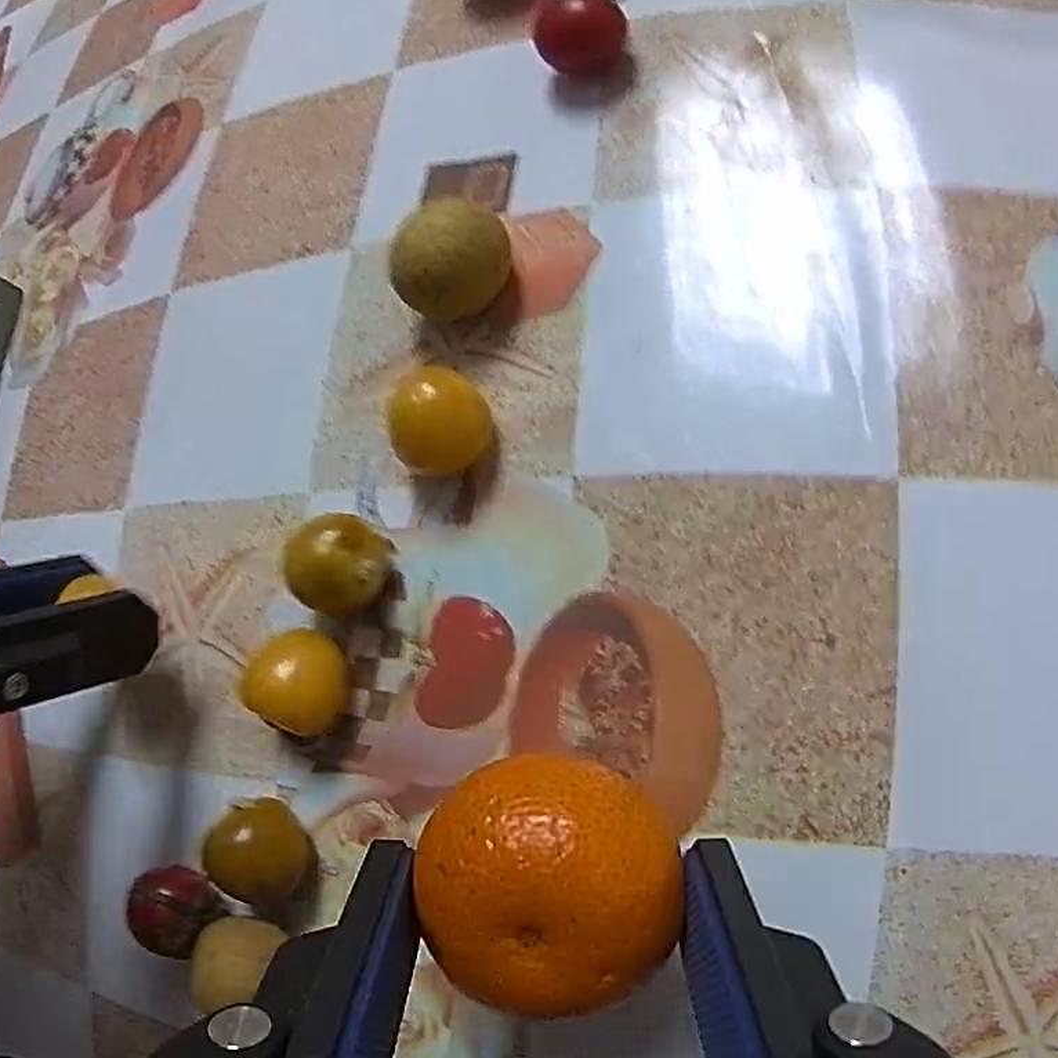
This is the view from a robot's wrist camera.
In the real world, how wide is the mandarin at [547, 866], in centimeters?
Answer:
roughly 3.5 cm
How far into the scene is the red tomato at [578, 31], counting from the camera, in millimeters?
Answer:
roughly 163 mm
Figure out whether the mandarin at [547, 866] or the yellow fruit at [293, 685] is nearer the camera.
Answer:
the mandarin
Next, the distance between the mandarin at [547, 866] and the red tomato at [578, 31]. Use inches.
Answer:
roughly 7.2 in
